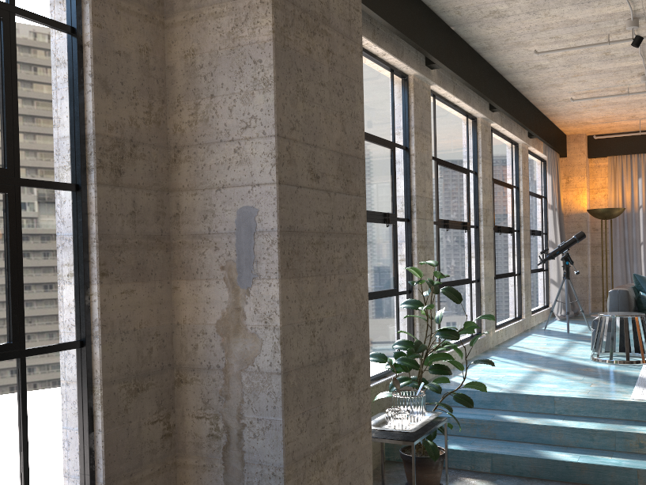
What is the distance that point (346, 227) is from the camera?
353cm

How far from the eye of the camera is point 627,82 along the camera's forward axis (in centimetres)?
875

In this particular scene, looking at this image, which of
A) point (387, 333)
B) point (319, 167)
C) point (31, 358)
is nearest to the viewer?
point (31, 358)

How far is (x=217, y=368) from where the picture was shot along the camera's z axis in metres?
3.09

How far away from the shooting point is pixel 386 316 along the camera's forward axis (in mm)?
5634

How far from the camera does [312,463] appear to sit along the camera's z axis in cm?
314

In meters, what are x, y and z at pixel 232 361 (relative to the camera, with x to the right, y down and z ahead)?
(-0.39, 0.52, 3.05)

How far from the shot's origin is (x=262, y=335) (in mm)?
2983

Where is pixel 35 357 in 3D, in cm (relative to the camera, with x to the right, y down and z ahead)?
(-107, 43, 261)

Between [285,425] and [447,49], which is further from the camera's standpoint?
[447,49]

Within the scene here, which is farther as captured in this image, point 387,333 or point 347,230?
point 387,333

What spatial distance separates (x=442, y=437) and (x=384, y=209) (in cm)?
186

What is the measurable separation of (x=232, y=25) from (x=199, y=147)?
1.78 ft

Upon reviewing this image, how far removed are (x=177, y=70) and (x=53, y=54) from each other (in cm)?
60

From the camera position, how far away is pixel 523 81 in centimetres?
859

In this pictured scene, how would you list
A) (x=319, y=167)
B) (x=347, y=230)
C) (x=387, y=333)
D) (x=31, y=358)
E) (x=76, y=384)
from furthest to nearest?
1. (x=387, y=333)
2. (x=347, y=230)
3. (x=319, y=167)
4. (x=76, y=384)
5. (x=31, y=358)

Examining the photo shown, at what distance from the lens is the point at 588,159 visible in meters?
12.8

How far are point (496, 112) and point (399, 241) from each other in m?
3.37

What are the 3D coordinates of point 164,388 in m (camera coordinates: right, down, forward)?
(-0.71, 0.66, 3.14)

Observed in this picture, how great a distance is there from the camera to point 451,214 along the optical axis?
725 cm

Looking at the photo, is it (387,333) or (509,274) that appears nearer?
(387,333)

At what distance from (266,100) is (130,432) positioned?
151 centimetres

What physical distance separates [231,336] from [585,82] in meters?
7.14
